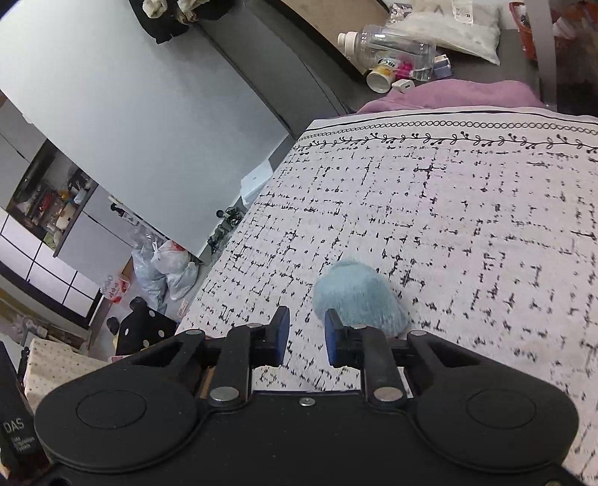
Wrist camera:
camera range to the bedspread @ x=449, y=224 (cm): 28
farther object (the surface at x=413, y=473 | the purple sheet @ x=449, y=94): purple sheet @ x=449, y=94
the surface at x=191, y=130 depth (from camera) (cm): 125
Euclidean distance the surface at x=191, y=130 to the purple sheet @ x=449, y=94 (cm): 124
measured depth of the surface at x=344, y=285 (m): 0.24
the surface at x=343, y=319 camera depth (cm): 23
